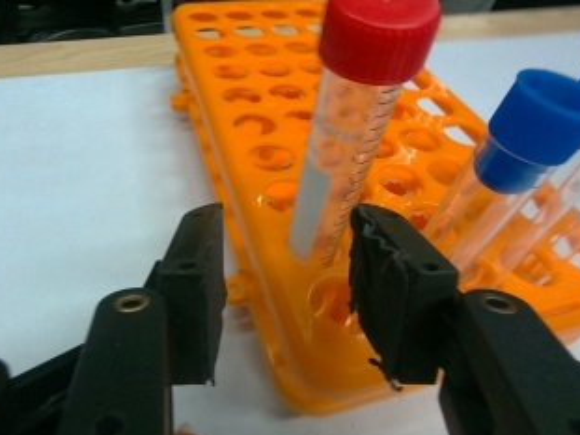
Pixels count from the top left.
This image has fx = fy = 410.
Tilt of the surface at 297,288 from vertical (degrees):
89
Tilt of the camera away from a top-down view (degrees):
43
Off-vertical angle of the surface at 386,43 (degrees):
5
